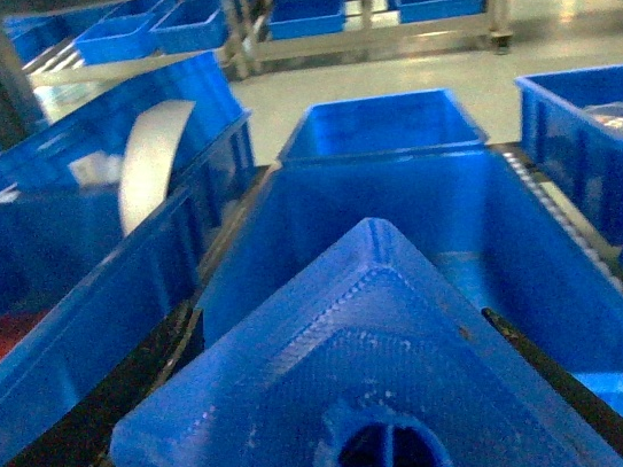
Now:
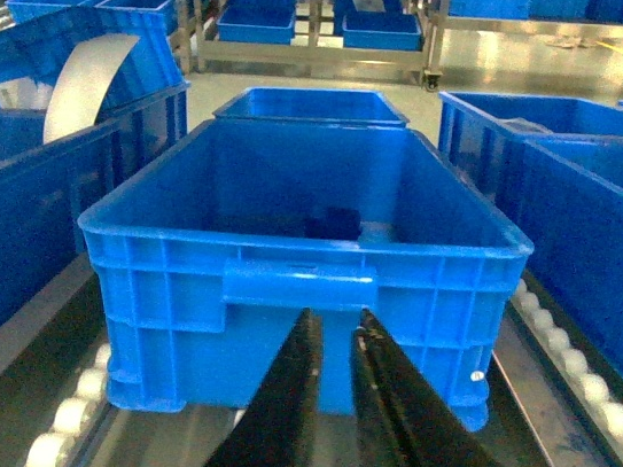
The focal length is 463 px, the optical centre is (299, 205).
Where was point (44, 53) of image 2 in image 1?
[110, 127]
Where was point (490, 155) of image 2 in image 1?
[587, 158]
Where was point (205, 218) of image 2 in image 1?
[286, 274]
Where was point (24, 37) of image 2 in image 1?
[90, 115]
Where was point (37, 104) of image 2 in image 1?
[111, 174]
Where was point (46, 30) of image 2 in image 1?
[108, 105]
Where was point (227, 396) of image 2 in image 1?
out of view
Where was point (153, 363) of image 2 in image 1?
out of view
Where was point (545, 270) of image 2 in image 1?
out of view
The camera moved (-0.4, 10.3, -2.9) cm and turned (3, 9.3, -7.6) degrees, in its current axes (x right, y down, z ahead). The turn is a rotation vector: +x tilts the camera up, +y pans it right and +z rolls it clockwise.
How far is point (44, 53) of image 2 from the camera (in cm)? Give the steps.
In image 1: (110, 127)
Lens distortion: small
Without the rotation = (110, 127) rotated by (-3, -9.3, 7.6) degrees = (30, 115)
Shift in y = 115 − 53 = 62 px
Pixels from centre = 115 − 205 = -90 px
Depth = (focal length × move down − pixels from centre × move ahead) ÷ shift = (463 × 10.3 − (-90) × (-2.9)) ÷ 62 = (4768.9 − 261) ÷ 62 = 4507.9 ÷ 62 = 72.7 cm
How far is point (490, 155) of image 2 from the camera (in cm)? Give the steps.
In image 1: (587, 158)
Lens distortion: small
Without the rotation = (587, 158) rotated by (-3, -9.3, 7.6) degrees = (493, 216)
Shift in y = 216 − 155 = 61 px
Pixels from centre = 216 − 205 = 11 px
Depth = (focal length × move down − pixels from centre × move ahead) ÷ shift = (463 × 10.3 − 11 × (-2.9)) ÷ 61 = (4768.9 − (-31.9)) ÷ 61 = 4800.8 ÷ 61 = 78.7 cm
